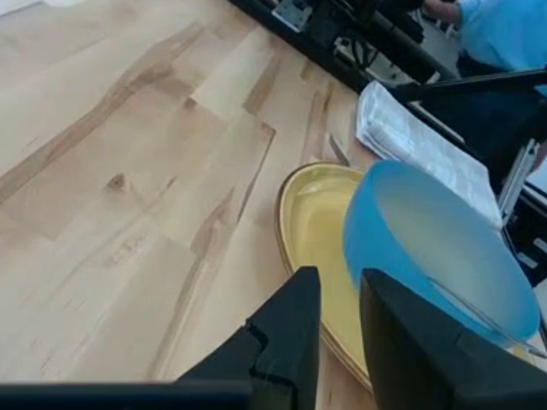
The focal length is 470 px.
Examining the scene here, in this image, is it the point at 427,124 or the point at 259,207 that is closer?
the point at 259,207

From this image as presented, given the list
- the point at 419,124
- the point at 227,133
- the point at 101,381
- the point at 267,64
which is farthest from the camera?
the point at 419,124

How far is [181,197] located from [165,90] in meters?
0.13

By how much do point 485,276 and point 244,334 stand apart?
0.39 m

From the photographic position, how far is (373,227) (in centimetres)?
31.7

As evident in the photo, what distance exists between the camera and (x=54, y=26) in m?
0.40

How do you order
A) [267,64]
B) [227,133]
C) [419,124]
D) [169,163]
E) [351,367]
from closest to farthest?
[351,367] → [169,163] → [227,133] → [267,64] → [419,124]

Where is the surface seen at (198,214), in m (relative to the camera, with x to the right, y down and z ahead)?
(-0.054, 0.007, 0.344)

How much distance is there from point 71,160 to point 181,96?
0.489 ft

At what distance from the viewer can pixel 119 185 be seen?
322 millimetres

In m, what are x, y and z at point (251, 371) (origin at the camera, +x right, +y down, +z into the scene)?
(-0.003, 0.022, 0.061)

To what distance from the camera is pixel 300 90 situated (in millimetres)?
627

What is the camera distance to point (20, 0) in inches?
15.70

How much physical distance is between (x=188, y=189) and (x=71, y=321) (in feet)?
0.45

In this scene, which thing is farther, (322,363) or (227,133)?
(227,133)

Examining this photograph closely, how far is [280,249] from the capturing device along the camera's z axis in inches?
13.53

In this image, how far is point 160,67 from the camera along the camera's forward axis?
1.488ft

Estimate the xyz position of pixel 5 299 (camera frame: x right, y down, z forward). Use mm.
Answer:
(-132, 47, 236)

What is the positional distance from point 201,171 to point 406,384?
1.045 feet

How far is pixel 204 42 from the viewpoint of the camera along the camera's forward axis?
552 mm

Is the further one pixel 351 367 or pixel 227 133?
pixel 227 133

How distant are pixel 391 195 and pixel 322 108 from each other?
0.804 feet

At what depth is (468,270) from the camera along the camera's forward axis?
417mm
